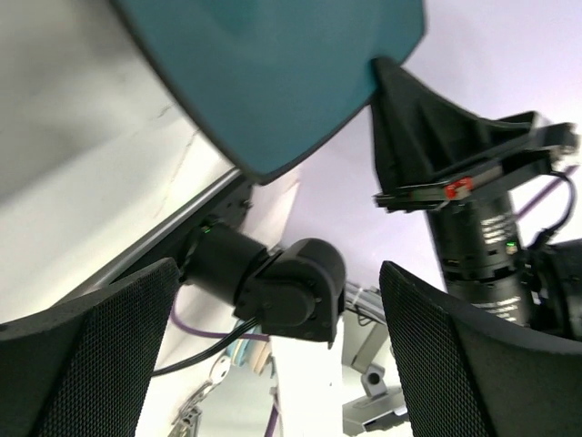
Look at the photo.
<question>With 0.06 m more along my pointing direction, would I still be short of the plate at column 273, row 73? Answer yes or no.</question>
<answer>Yes.</answer>
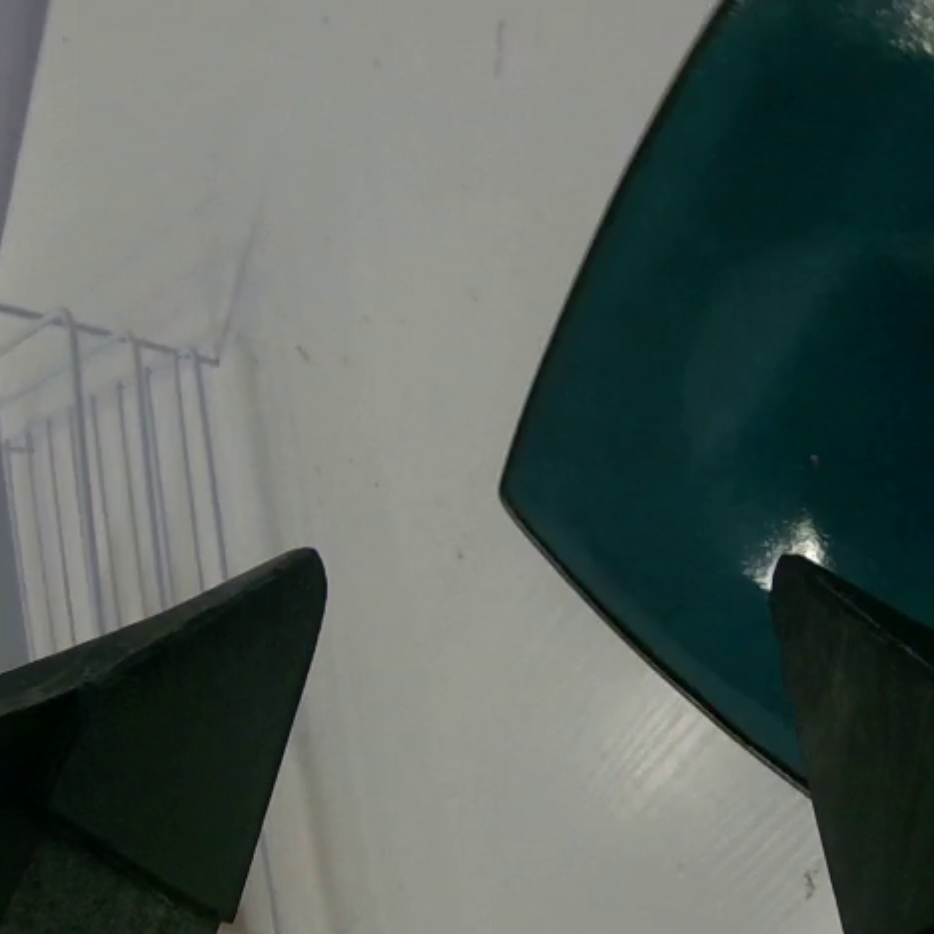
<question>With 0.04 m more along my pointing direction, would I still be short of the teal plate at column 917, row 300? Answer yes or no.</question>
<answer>Yes.</answer>
